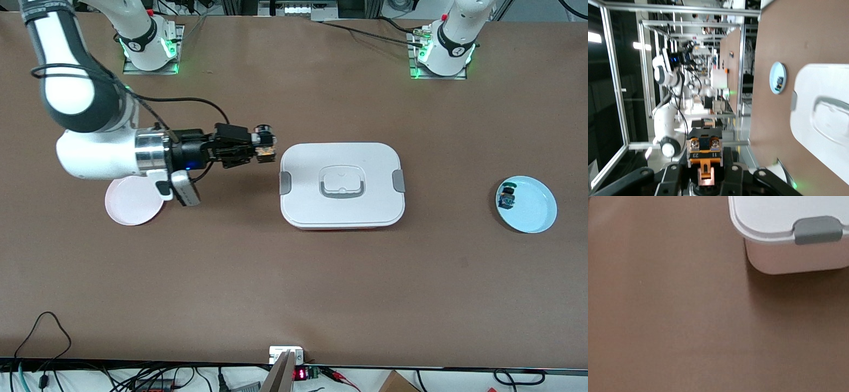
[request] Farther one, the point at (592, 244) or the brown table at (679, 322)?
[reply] The farther one is the point at (592, 244).
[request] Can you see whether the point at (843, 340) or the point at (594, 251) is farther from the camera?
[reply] Looks like the point at (594, 251).
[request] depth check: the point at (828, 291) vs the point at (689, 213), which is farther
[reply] Probably the point at (689, 213).
